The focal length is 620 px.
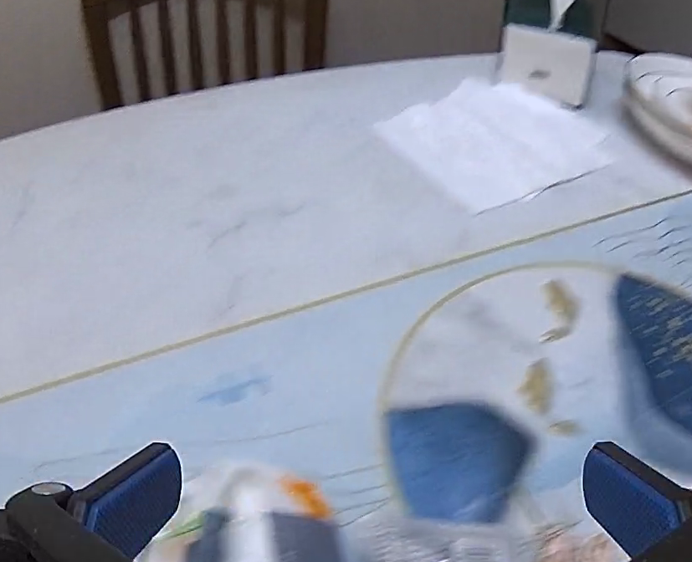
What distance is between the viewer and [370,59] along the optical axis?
1.342 m

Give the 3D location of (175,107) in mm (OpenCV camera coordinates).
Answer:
(-158, -159, 547)

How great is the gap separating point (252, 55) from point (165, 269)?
35.35 inches

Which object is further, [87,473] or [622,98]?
[622,98]

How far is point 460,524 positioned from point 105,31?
107.2cm

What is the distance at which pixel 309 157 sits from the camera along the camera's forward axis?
481 mm

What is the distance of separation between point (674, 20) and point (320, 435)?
2.551 m

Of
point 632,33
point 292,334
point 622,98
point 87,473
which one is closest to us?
point 87,473

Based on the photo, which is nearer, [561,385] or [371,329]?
[561,385]

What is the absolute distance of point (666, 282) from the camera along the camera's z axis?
1.243 ft

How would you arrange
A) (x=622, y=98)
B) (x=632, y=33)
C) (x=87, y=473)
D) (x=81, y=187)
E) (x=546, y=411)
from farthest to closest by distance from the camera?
1. (x=632, y=33)
2. (x=622, y=98)
3. (x=81, y=187)
4. (x=546, y=411)
5. (x=87, y=473)

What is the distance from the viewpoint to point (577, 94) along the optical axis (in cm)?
55.3

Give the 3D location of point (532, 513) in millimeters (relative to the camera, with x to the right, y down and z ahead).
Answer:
(83, 104, 259)

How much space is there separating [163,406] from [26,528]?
0.230 m

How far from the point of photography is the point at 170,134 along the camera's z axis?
0.508 m

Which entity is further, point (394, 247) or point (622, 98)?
point (622, 98)

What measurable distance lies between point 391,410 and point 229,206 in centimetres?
20.0

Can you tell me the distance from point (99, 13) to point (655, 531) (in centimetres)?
115.6

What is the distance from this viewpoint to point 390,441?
0.290 metres

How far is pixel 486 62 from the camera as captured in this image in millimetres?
636

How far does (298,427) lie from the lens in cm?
29.6

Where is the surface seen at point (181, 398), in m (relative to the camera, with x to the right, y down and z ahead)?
(-0.084, 0.059, 0.308)

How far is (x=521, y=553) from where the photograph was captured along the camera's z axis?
24.2 centimetres
